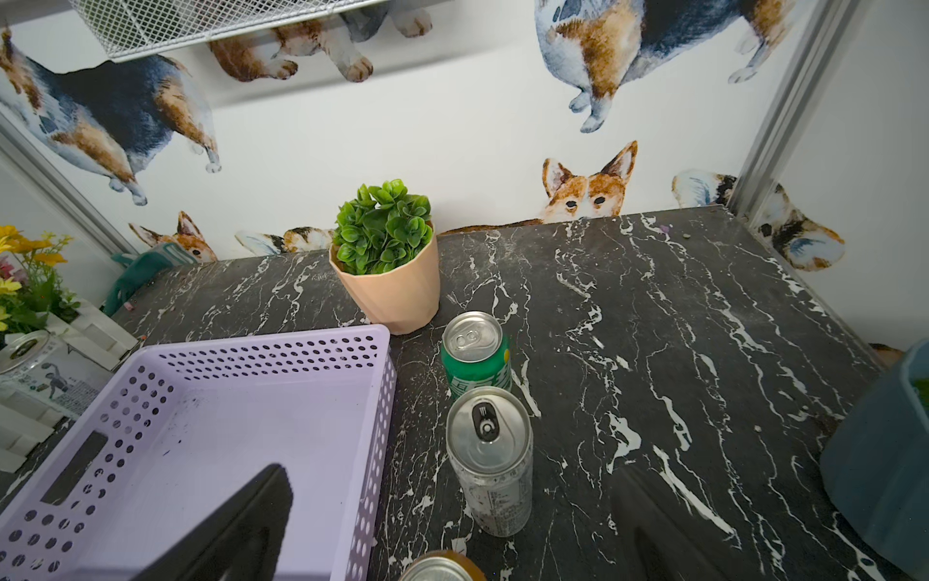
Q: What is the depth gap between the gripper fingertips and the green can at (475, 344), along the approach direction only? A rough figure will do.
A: 178 mm
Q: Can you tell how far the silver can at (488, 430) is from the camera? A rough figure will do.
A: 205 mm
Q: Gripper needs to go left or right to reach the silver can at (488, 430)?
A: right
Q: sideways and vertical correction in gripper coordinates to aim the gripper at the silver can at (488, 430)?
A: right by 22 mm, down by 75 mm
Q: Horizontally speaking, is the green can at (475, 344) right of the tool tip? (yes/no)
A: yes
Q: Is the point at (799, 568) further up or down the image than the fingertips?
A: down
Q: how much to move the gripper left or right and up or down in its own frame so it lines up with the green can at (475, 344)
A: right by 20 mm, down by 78 mm
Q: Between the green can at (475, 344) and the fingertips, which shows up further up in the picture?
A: the green can at (475, 344)
